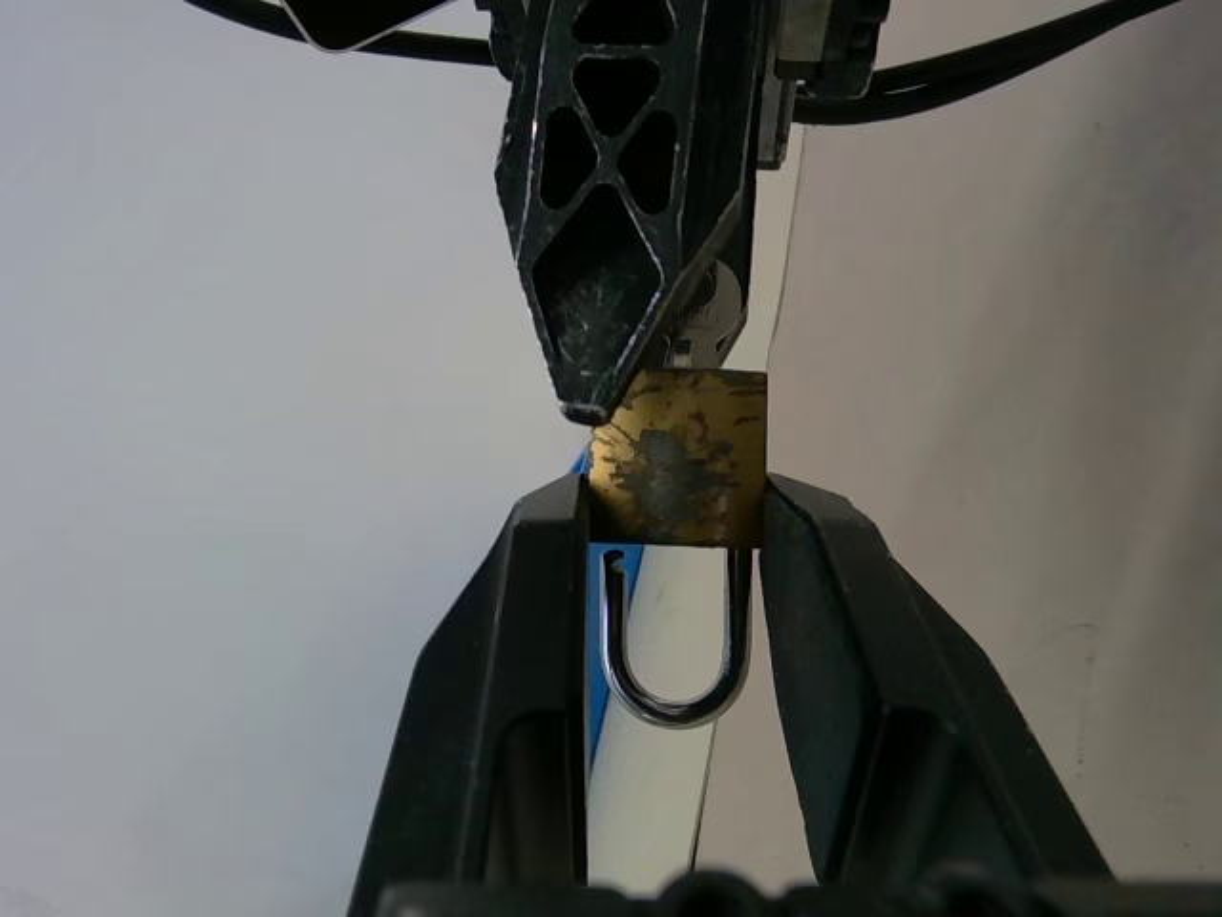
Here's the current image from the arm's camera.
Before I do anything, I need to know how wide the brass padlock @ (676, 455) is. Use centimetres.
Approx. 2.4 centimetres
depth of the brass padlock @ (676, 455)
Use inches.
Approx. 4.0 inches
